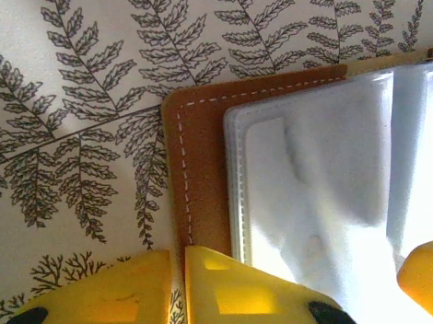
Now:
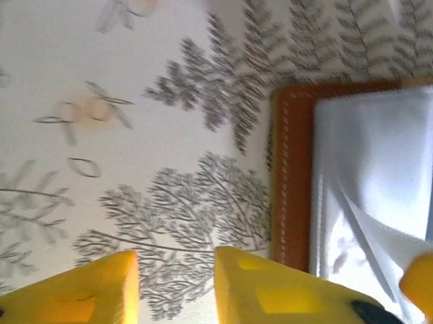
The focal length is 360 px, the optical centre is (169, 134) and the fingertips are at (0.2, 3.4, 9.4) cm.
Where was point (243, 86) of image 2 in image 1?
[77, 150]
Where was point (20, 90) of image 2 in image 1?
out of view
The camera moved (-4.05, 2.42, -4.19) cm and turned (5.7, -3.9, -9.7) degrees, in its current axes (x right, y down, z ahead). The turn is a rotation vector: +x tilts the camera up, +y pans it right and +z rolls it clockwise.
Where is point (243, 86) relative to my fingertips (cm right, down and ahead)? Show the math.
In image 1: (77, 150)
Lens distortion: small
Corrected for the turn = (77, 150) rotated by (-5.7, 3.9, 9.7) degrees = (98, 172)
Disparity in x = 98 − 243 = -145 px
Pixels from centre = 98 − 169 = -71 px
Depth = (focal length × move right − pixels from centre × move ahead) ÷ disparity = (360 × (-4.05) − (-71) × (-4.19)) ÷ (-145) = (-1458 − 297.49) ÷ (-145) = -1755.49 ÷ (-145) = 12.1 cm
Right of the camera = (x − centre x) × depth ÷ focal length = (243 − 169) × 12.1 ÷ 360 = 2.5 cm
Down from the camera = (y − centre y) × depth ÷ focal length = (86 − 134) × 12.1 ÷ 360 = -1.6 cm
Offset = (right, down, depth) − fingertips = (2.5, -1.6, 12.1) − (0.2, 3.4, 9.4) = (2.3, -5.0, 2.7) cm
Is that point where the fingertips would close? no
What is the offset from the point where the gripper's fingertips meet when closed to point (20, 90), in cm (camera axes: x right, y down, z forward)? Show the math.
In image 1: out of view, so can't triangulate
Estimated depth ≈ 9.6 cm
Right of the camera = (x − centre x) × depth ÷ focal length = (20 − 169) × 9.6 ÷ 360 = -4.0 cm
Down from the camera = (y − centre y) × depth ÷ focal length = (90 − 134) × 9.6 ÷ 360 = -1.2 cm
Offset = (right, down, depth) − fingertips = (-4.0, -1.2, 9.6) − (0.2, 3.4, 9.4) = (-4.2, -4.6, 0.2) cm
Is that point where the fingertips would close? no
